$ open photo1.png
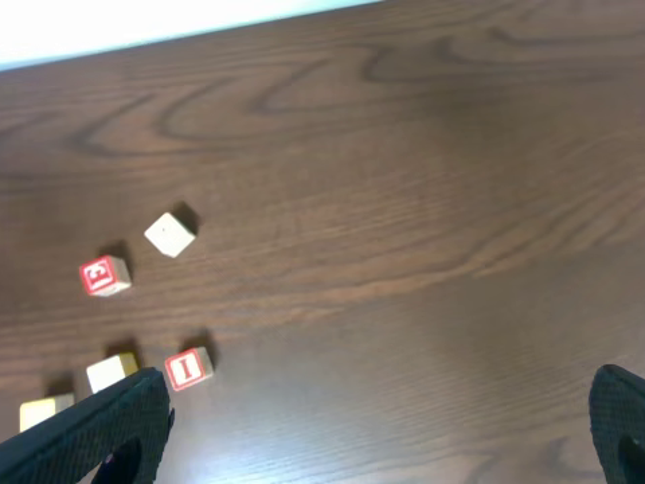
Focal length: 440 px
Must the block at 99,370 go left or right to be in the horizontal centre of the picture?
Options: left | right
right
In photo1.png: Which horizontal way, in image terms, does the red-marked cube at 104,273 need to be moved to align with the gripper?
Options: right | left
right
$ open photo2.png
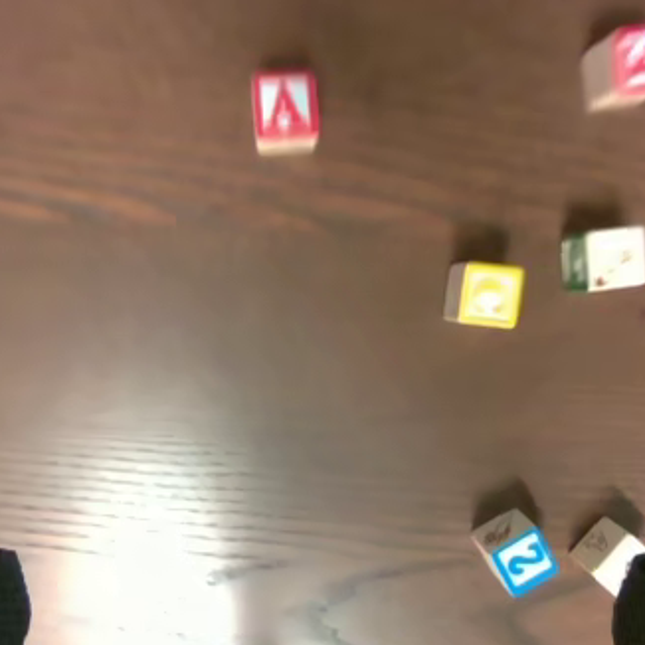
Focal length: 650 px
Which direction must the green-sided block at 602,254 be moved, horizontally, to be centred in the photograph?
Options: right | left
left
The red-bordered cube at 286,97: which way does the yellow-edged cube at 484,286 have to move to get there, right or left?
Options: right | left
left
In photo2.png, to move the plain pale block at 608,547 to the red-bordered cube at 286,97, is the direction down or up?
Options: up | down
up
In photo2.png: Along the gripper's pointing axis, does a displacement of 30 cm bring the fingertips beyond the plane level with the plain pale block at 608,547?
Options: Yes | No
Yes
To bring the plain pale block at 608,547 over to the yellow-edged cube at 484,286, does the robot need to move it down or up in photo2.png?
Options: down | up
up
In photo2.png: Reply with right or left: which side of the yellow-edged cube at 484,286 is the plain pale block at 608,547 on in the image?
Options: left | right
right
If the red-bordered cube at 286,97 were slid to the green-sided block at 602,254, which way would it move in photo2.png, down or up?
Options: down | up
down
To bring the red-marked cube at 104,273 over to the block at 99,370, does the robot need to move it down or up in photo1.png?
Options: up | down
down
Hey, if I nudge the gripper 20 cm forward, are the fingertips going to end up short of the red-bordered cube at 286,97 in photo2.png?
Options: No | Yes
Yes
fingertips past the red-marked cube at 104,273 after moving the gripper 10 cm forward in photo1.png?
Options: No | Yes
No
